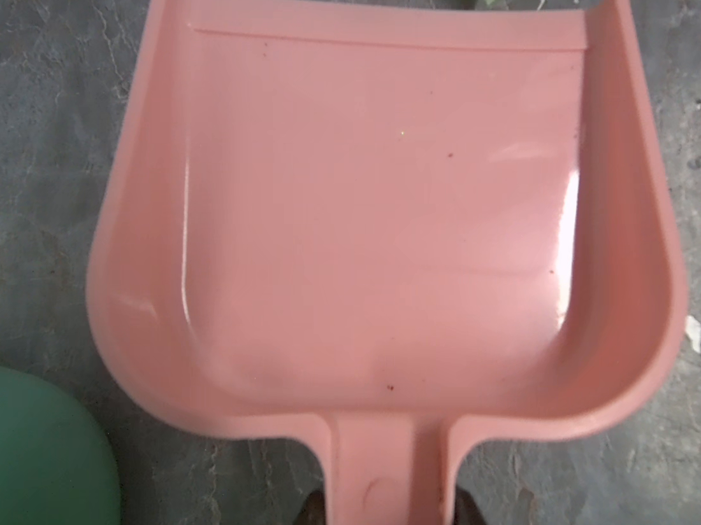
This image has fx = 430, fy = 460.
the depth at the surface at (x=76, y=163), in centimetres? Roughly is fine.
Around 18 cm.

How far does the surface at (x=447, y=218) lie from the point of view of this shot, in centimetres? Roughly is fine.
Around 13 cm.

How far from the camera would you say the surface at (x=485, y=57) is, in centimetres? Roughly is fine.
Around 14 cm.

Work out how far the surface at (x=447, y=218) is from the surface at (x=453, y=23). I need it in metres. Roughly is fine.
Around 0.06 m.

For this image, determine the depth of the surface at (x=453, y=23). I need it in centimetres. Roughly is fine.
Around 14 cm.

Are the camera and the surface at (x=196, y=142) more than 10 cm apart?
Yes.

